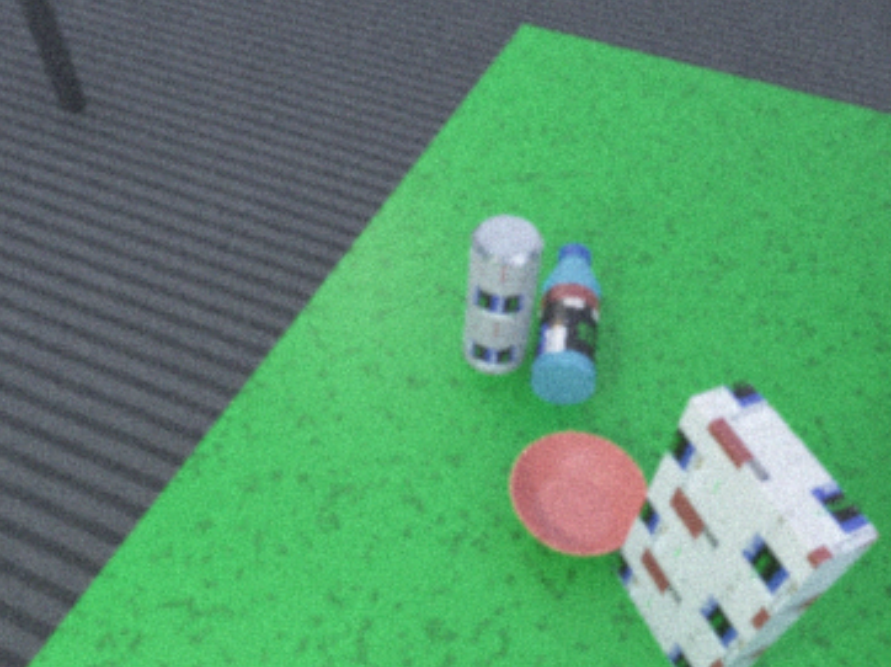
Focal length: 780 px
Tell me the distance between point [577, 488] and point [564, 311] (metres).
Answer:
Roughly 0.147 meters.
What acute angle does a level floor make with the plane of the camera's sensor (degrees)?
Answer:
Roughly 41°.
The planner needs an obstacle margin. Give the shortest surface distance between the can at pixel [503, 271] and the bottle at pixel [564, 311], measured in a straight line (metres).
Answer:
Roughly 0.007 meters.
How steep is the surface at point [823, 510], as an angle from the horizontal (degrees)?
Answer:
Roughly 0°.
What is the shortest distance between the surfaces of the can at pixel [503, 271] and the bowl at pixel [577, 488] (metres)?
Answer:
Roughly 0.086 meters.
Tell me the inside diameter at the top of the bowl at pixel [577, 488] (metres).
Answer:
Roughly 0.095 meters.
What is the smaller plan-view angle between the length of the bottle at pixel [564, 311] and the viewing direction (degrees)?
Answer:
Roughly 8°.
